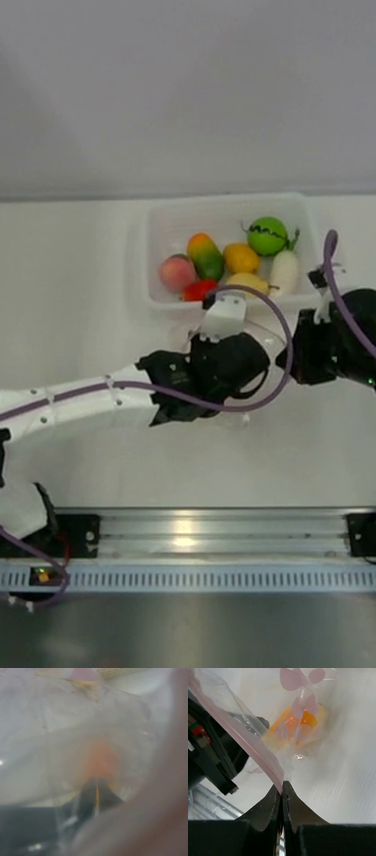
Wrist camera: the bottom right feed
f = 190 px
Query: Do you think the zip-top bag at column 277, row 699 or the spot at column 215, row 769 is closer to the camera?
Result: The spot at column 215, row 769 is in front.
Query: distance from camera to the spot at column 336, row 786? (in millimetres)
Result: Around 338 millimetres.
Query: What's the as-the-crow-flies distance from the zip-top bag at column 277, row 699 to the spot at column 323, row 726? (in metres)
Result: Around 0.114 metres.
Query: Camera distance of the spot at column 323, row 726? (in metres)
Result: Roughly 0.346 metres from the viewpoint.
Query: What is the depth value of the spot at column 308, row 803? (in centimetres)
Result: 36.1 centimetres, roughly.
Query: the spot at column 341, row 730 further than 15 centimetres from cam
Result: Yes
